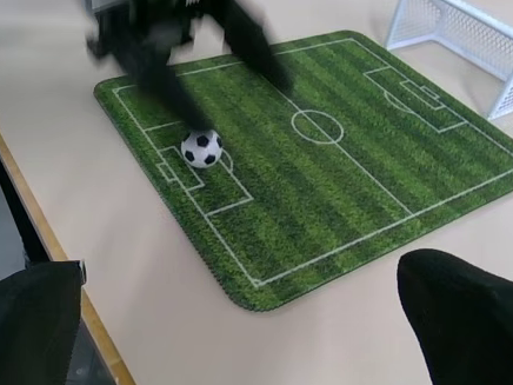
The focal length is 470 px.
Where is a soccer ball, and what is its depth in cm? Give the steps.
Location: (202, 150)
Endpoints: (180, 152), (223, 147)
Size in pixels = √((223 - 180)² + (152 - 147)²) = 43 px
Physical size ≈ 2.4 cm
Distance from the camera = focal length · physical size / size in pixels = 470 · 2.4 / 43 = 26.2 cm
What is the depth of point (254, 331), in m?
0.21
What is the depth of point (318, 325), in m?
0.21
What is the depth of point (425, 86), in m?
0.36
